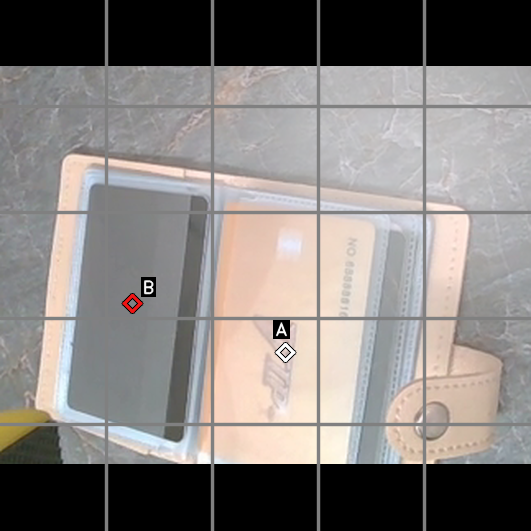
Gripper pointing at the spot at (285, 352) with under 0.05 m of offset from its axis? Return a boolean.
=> false
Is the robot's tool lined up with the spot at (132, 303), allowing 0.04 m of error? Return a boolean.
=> false
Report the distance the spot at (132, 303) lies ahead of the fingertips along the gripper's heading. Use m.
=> 0.124
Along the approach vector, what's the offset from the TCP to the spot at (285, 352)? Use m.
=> 0.095
